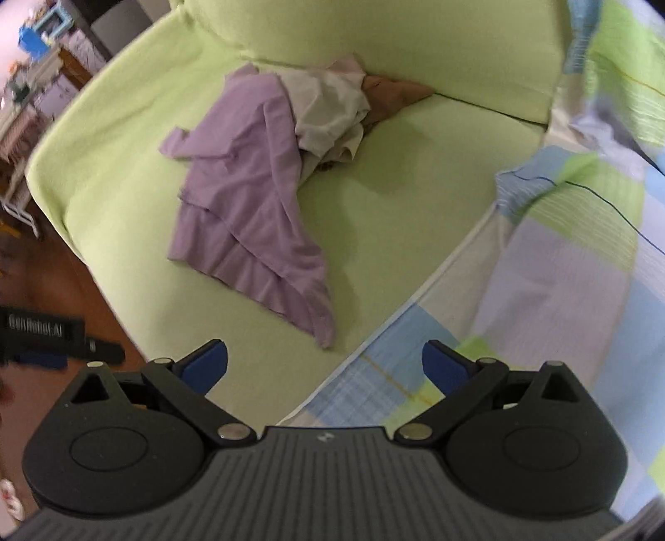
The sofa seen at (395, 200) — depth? 355 mm.
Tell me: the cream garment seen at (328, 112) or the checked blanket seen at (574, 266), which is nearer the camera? It's the checked blanket.
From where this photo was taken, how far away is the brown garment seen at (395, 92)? Depth: 408 mm.
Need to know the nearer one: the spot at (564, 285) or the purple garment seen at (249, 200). The spot at (564, 285) is nearer the lens.
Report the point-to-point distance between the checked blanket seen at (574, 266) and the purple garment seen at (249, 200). About 374 mm.
